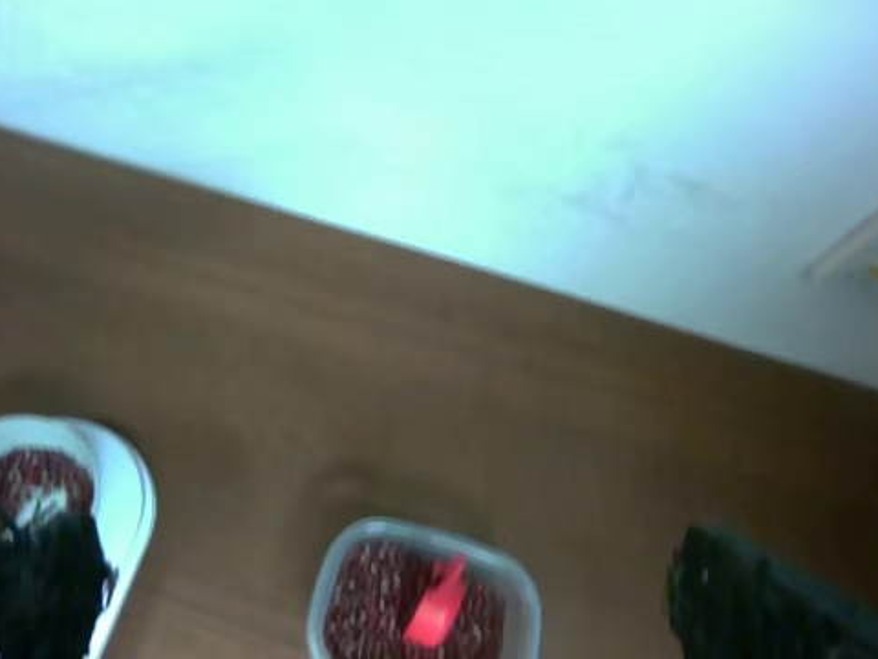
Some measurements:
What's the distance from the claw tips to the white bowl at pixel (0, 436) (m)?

0.447 metres

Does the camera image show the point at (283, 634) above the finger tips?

no

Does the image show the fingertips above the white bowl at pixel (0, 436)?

no

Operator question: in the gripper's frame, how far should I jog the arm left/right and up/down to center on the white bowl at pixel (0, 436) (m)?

left by 0.292 metres / down by 0.181 metres

